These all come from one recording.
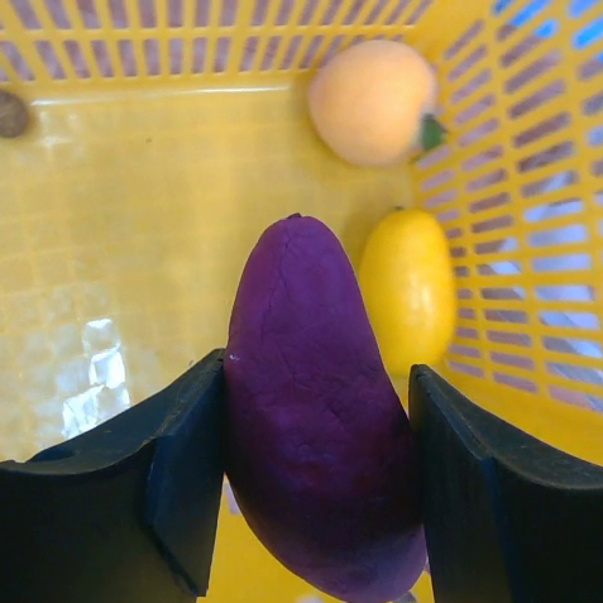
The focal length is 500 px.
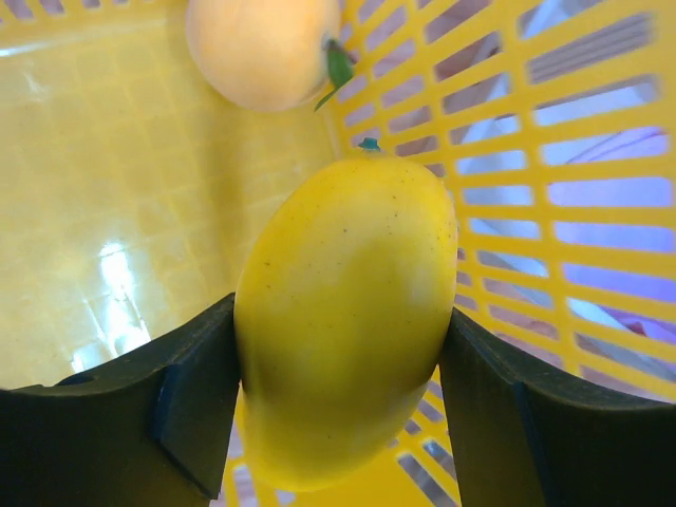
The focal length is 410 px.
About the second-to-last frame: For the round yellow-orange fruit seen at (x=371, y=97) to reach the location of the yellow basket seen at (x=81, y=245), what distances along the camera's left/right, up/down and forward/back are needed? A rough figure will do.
0.19 meters to the left / 0.09 meters down / 0.02 meters forward
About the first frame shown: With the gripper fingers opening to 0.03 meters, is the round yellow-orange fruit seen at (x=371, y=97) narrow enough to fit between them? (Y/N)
N
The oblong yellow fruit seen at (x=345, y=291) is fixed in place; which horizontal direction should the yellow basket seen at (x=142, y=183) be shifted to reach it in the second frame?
right
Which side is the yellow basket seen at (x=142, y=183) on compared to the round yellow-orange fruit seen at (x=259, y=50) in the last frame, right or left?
left
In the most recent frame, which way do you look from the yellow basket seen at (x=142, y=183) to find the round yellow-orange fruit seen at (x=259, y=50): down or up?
up
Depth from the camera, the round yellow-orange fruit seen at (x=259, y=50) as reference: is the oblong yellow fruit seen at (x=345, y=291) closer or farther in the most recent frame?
closer
